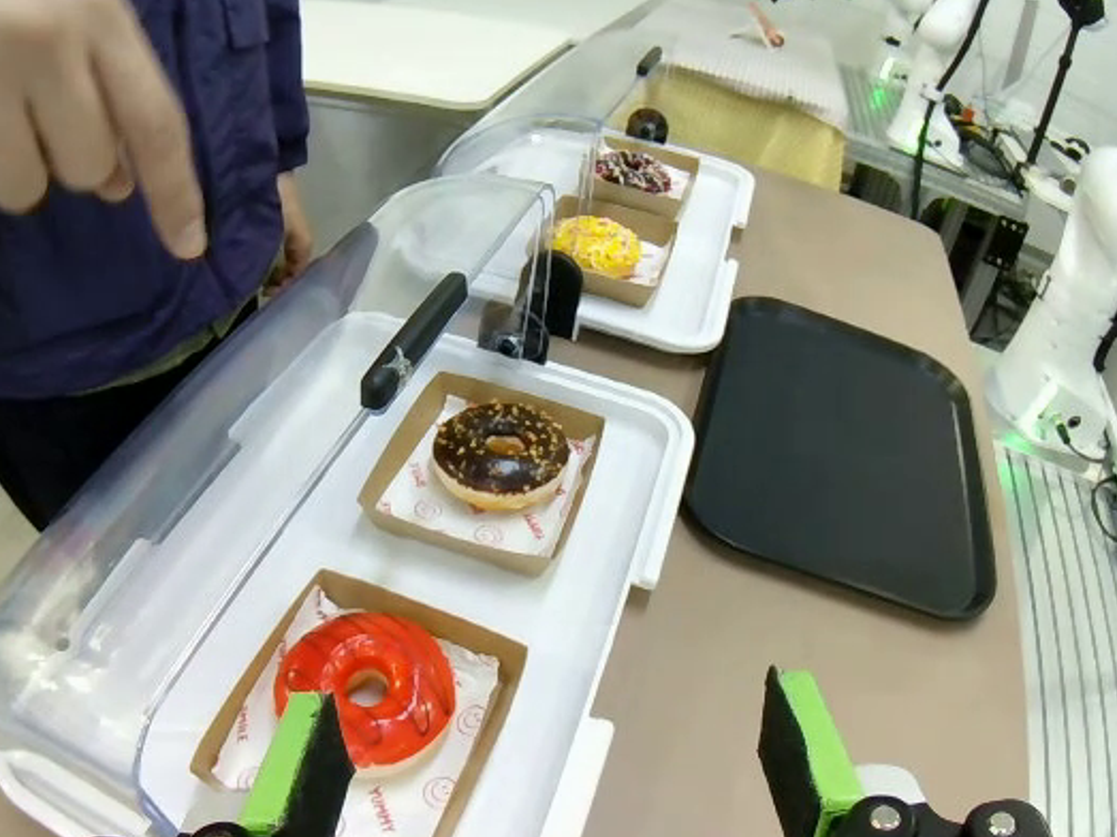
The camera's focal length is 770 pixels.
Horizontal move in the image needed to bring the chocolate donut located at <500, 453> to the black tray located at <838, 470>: right.
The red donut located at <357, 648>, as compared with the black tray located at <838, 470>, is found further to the left in the image.
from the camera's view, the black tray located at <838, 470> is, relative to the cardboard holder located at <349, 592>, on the right.
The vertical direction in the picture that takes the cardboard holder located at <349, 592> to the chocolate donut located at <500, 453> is up.
